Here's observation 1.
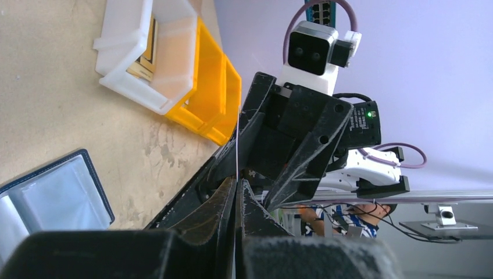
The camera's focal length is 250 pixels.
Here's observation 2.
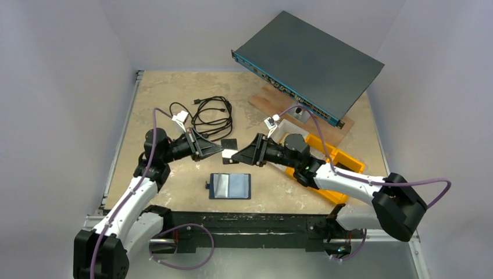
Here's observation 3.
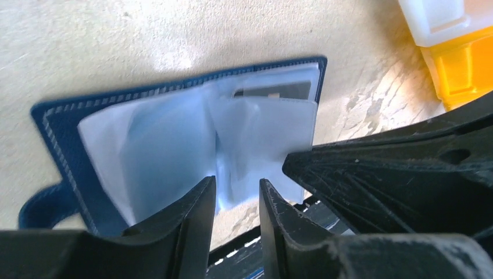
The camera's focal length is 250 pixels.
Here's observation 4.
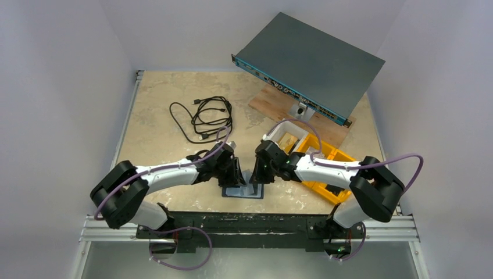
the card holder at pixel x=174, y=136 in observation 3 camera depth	128 millimeters
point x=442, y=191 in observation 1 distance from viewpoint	779 millimeters
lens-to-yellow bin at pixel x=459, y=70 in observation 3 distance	214 millimeters
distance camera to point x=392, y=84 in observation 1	699 millimeters
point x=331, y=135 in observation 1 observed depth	220 millimeters
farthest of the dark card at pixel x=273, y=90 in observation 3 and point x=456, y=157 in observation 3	The dark card at pixel x=273, y=90 in observation 3
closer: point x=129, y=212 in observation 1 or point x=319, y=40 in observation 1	Point x=319, y=40 in observation 1
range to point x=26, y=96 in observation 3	91 millimeters
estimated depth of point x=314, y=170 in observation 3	136 millimeters
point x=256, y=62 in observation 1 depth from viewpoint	779 millimeters
